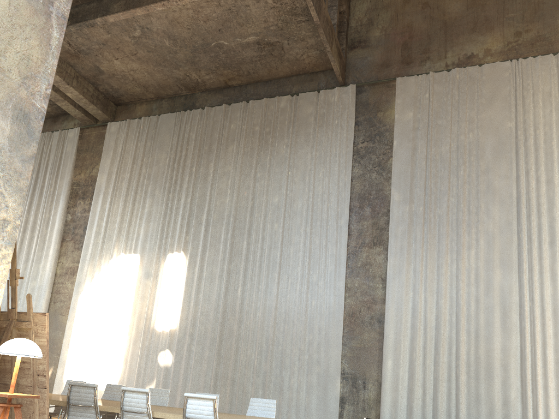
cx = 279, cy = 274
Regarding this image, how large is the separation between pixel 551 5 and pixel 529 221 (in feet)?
17.1

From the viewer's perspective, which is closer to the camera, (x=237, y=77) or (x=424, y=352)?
(x=424, y=352)

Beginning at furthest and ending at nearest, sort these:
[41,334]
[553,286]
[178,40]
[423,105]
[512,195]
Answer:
[178,40]
[423,105]
[512,195]
[553,286]
[41,334]

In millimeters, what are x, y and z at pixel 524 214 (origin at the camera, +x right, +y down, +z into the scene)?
(4933, -1200, 9644)

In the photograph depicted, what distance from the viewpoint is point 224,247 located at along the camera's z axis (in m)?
12.0

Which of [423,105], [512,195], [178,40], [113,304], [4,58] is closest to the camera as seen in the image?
[4,58]

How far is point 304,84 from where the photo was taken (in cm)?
1260

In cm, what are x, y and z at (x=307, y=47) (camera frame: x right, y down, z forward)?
(69, -554, 1172)

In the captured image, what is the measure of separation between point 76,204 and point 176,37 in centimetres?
583

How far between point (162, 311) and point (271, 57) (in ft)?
23.1

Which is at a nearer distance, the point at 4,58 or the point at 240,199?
the point at 4,58

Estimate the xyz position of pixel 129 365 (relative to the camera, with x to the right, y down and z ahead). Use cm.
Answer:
(-378, 230, 1207)

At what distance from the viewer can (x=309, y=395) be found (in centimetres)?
1024

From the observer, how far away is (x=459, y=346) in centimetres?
935

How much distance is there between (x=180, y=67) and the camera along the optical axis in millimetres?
12869

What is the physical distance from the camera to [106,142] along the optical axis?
14471mm

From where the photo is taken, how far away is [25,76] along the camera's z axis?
340cm

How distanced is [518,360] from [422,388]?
185 cm

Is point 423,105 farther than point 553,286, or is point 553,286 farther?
point 423,105

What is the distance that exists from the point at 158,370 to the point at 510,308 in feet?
26.2

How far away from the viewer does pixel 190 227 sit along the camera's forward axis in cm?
1258

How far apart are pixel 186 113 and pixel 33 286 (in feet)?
22.0

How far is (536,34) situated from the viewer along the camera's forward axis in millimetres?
10683
